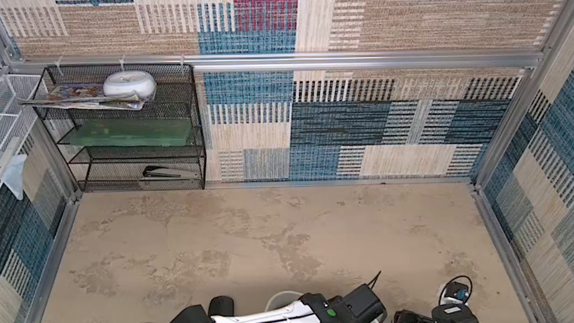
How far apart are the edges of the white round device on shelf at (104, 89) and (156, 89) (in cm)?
10.8
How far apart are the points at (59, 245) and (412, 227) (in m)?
0.953
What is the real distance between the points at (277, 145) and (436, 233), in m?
0.484
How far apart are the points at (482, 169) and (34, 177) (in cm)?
122.2
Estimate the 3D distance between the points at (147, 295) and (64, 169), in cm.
36.4
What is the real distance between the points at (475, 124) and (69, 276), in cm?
110.9
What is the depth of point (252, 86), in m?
1.032
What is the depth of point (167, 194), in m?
1.211
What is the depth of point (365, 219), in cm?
115.4
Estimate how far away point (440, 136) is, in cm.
115.9
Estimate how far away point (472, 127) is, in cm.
113.3
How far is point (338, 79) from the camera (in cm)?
102.5
